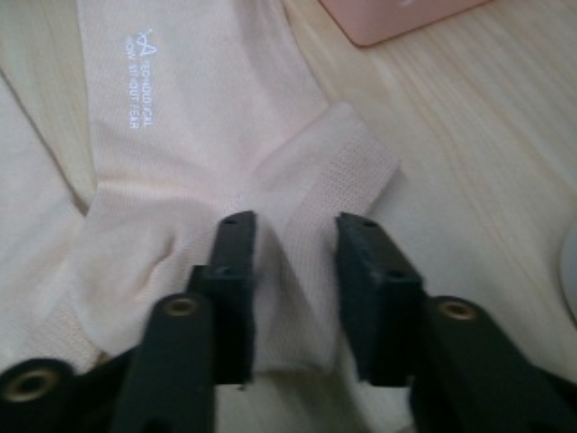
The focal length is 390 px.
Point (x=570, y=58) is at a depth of 14.8 centimeters.
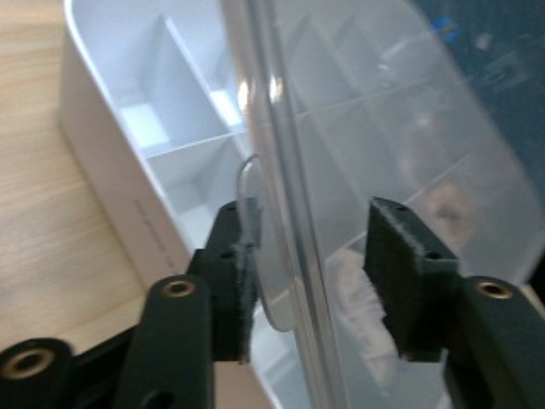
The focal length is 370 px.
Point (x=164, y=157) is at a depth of 16.8 centimeters.
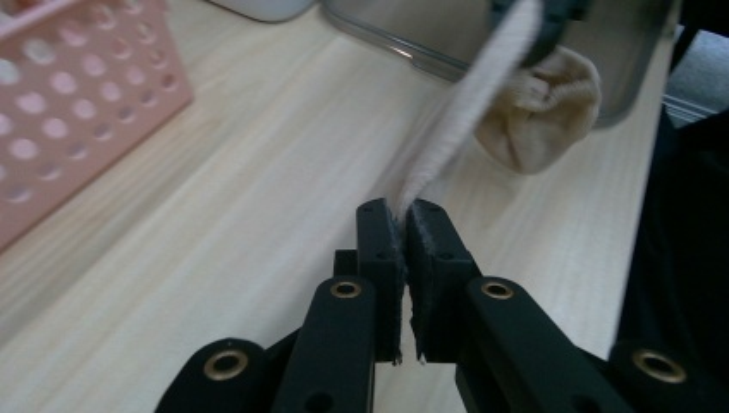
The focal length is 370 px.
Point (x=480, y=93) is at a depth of 11.5 centimeters.
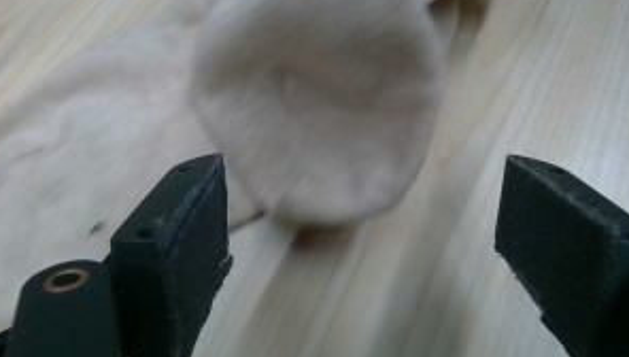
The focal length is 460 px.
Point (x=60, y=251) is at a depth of 13.4 centimeters.
